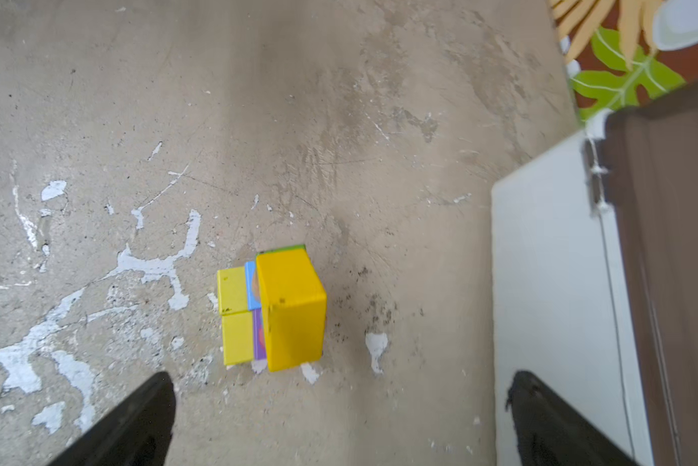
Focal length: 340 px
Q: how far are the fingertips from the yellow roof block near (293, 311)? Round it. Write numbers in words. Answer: Seven centimetres
